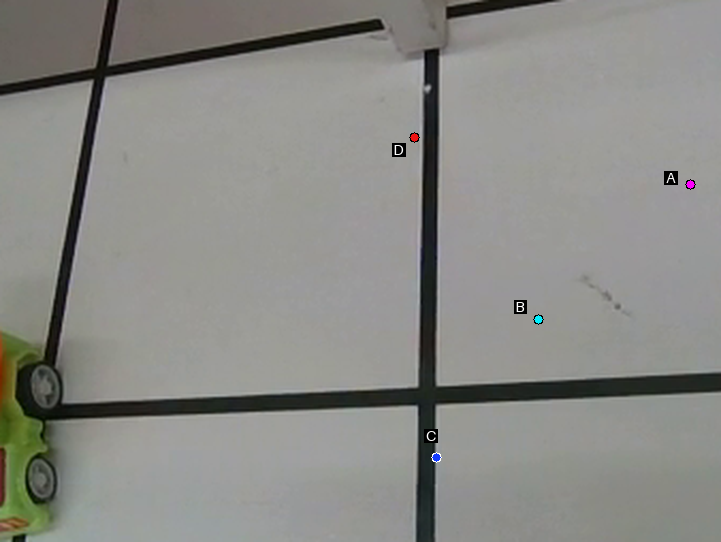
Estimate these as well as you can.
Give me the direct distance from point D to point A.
6.6 cm

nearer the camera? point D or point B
point B

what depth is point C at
17.6 cm

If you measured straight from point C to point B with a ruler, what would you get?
3.7 cm

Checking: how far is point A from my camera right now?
17.9 cm

